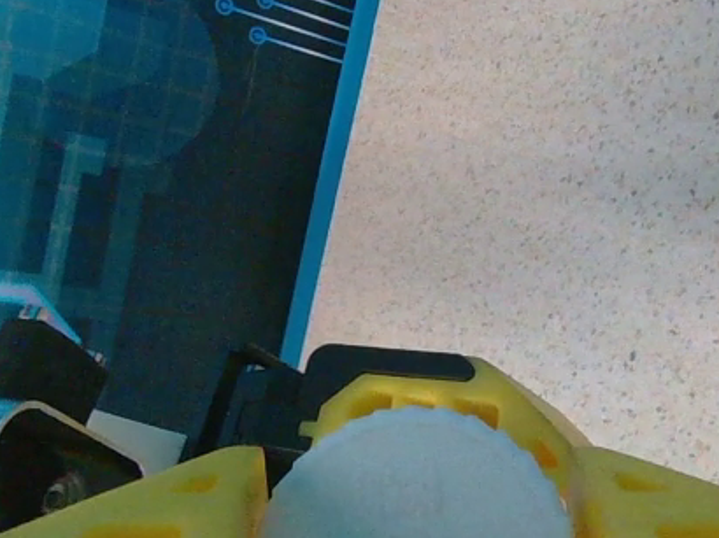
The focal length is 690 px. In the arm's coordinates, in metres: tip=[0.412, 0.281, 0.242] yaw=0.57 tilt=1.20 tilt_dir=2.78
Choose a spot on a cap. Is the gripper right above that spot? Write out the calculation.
Cap: at (414, 530)
Spot straight below the gripper: (417, 484)
Offset right in the picture ≈ 0.008 m
Offset up in the picture ≈ -0.005 m
Picture right, in the arm's axes = (cos(yaw), sin(yaw)) = (cos(0.57), sin(0.57)) = (0.842, 0.540)
Picture up, in the arm's axes = (-sin(yaw), cos(yaw)) = (-0.540, 0.842)
Move = offset right · picture right + offset up · picture up = 0.008 · (0.842, 0.540) + (-0.005) · (-0.540, 0.842) = (0.009, 0.000) m
Target = tip + move = (0.412, 0.281) + (0.009, 0.000) = (0.421, 0.281) m
Distance to move = √(0.009² + 0.000²) = 0.009 m
Lined up (within 0.02 m)? 0.009 < 0.02, so yes
